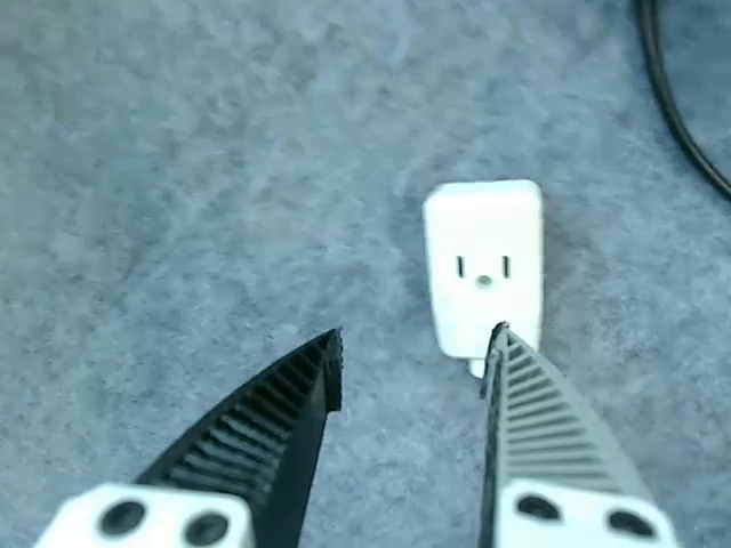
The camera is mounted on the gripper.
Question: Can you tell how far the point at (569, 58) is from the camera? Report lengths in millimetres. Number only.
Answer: 135

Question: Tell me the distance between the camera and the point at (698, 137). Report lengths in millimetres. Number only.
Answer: 132

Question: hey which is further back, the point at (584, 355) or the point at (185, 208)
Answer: point at (185, 208)

